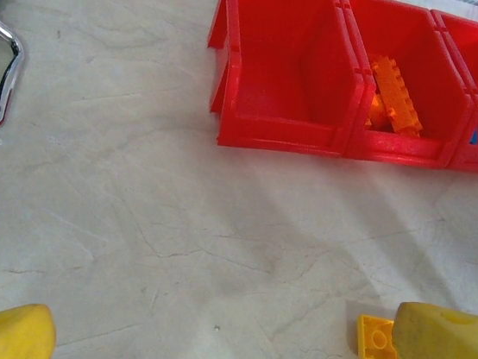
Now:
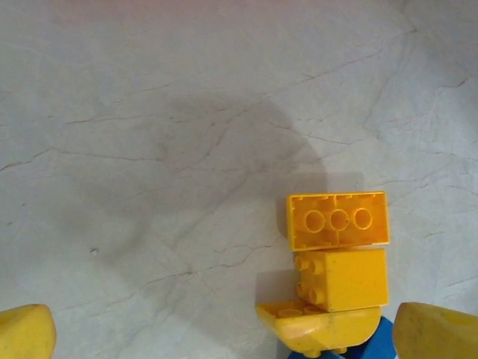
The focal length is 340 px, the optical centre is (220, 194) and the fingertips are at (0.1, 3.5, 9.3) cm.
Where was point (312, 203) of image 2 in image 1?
[378, 325]
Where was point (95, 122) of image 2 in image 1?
[231, 238]
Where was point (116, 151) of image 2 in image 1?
[241, 260]
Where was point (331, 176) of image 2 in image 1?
[387, 310]
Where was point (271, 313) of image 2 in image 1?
out of view
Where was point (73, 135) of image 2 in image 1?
[217, 244]
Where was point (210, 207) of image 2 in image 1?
[300, 315]
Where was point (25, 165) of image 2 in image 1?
[184, 256]
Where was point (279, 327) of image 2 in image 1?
out of view
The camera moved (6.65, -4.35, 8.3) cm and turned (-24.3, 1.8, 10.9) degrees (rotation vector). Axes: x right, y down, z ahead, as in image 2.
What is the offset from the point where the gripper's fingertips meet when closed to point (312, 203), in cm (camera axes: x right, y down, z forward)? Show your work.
Match in image 1: (378, 325)
Lens distortion: small
Corrected for the turn = (378, 325) rotated by (24.3, -1.8, -10.9) degrees = (365, 146)
Parallax in y = 146 − 203 = -57 px
Pixels from centre = 146 − 194 = -48 px
Depth = (focal length × move down − pixels from centre × move ahead) ÷ parallax = (340 × (-4.35) − (-48) × 8.3) ÷ (-57) = (-1479 − (-398.4)) ÷ (-57) = -1080.6 ÷ (-57) = 19.0 cm
Right of the camera = (x − centre x) × depth ÷ focal length = (312 − 220) × 19.0 ÷ 340 = 5.1 cm
Down from the camera = (y − centre y) × depth ÷ focal length = (203 − 194) × 19.0 ÷ 340 = 0.5 cm
Offset = (right, down, depth) − fingertips = (5.1, 0.5, 19.0) − (0.1, 3.5, 9.3) = (5.0, -3.0, 9.7) cm
Is that point where the fingertips would close? no
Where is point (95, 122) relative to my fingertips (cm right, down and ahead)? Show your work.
Match in image 1: (231, 238)
Lens distortion: small
Corrected for the turn = (231, 238) rotated by (24.3, -1.8, -10.9) degrees = (215, 89)
Parallax in x = 215 − 95 = 120 px
Pixels from centre = 215 − 220 = -5 px
Depth = (focal length × move right − pixels from centre × move ahead) ÷ parallax = (340 × 6.65 − (-5) × 8.3) ÷ 120 = (2261 − (-41.5)) ÷ 120 = 2302.5 ÷ 120 = 19.2 cm
Right of the camera = (x − centre x) × depth ÷ focal length = (95 − 220) × 19.2 ÷ 340 = -7.1 cm
Down from the camera = (y − centre y) × depth ÷ focal length = (122 − 194) × 19.2 ÷ 340 = -4.1 cm
Offset = (right, down, depth) − fingertips = (-7.1, -4.1, 19.2) − (0.1, 3.5, 9.3) = (-7.2, -7.6, 9.9) cm
Is that point where the fingertips would close? no
